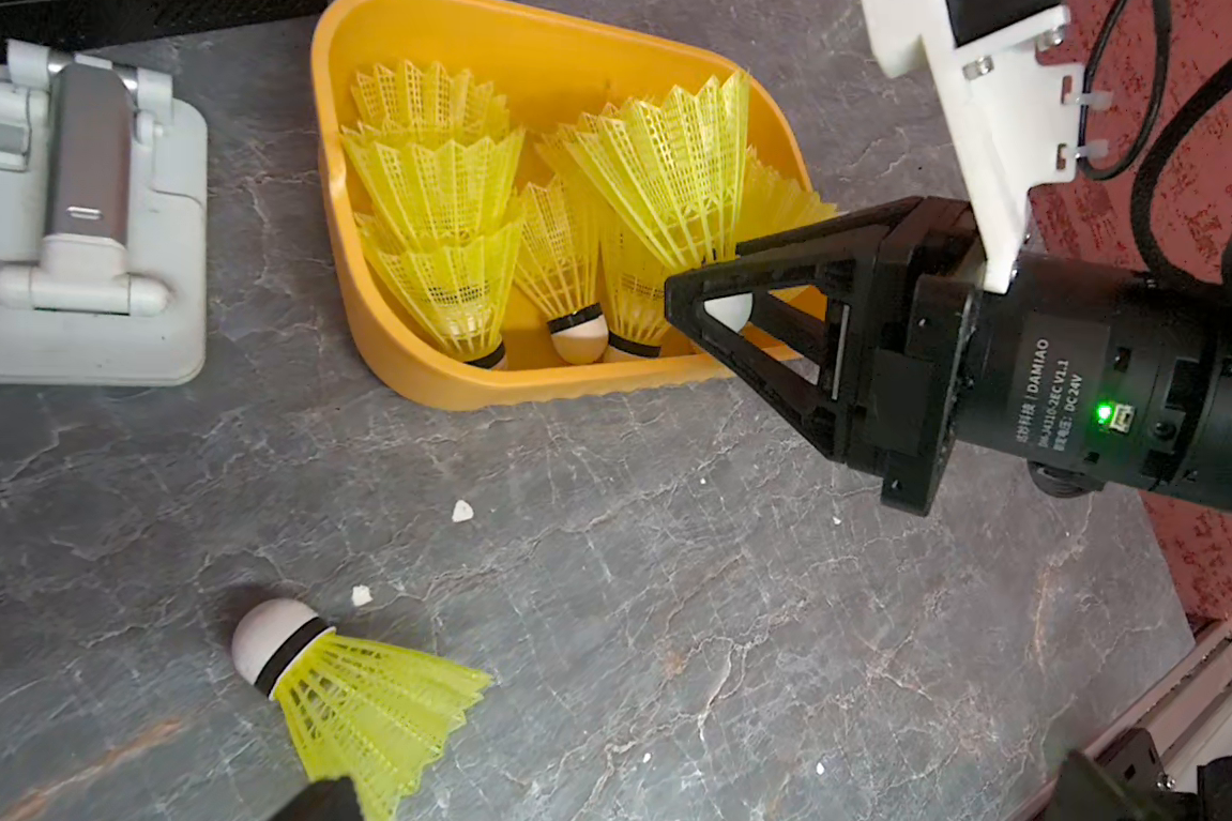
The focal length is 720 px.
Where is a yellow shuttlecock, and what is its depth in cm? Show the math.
Position in the image: (371, 702)
Opposite edges: (241, 621), (436, 759)
Size in the image = sqrt((436 - 241)^2 + (759 - 621)^2) = 239 px
Actual size: about 7.6 cm
Depth = focal length * actual size / size in the image = 720 * 7.6 / 239 = 22.9 cm
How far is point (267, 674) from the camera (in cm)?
22.9
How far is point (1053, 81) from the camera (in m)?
0.190
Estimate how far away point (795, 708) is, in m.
0.371
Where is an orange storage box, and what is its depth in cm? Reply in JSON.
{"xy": [558, 64], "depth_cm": 34.9}
